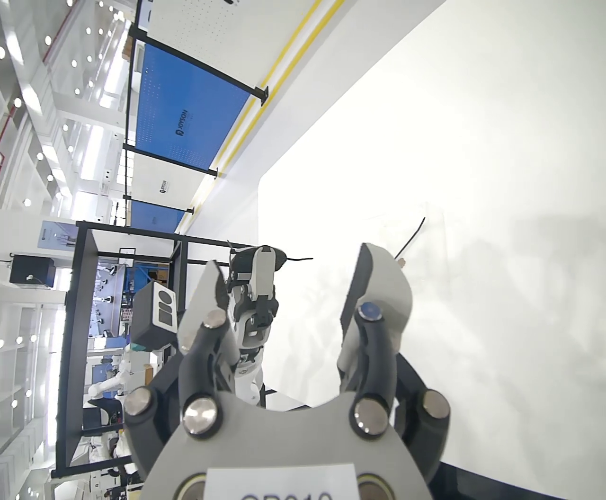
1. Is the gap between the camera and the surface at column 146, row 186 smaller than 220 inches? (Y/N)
Y.
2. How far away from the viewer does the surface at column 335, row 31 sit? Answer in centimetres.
Around 145.9 centimetres.
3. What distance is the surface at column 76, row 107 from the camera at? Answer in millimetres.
Around 3185 millimetres.
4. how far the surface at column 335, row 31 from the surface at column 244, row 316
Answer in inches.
Around 83.8 inches.
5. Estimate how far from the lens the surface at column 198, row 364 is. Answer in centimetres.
Around 7.2 centimetres.
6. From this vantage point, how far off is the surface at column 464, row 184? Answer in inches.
Around 10.3 inches.
